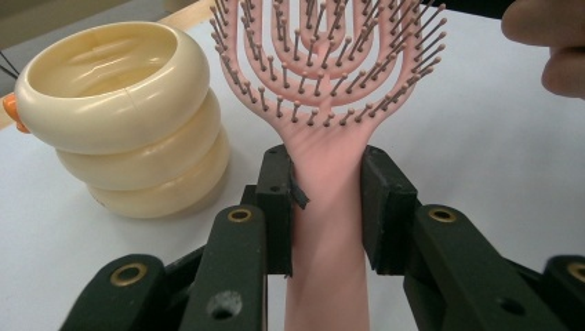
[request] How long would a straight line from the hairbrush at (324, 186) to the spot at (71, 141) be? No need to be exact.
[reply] Approximately 5 inches.
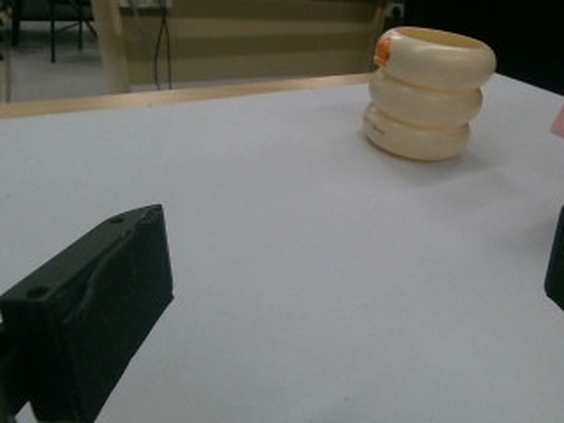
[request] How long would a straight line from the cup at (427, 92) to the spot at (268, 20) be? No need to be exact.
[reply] Approximately 55 inches.
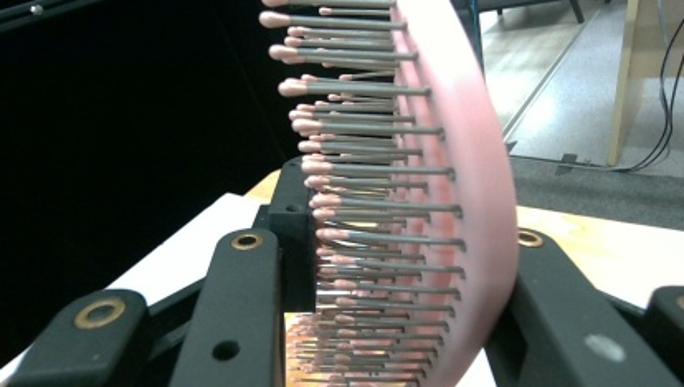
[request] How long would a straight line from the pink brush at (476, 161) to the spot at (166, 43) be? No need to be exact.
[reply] Approximately 47 inches.
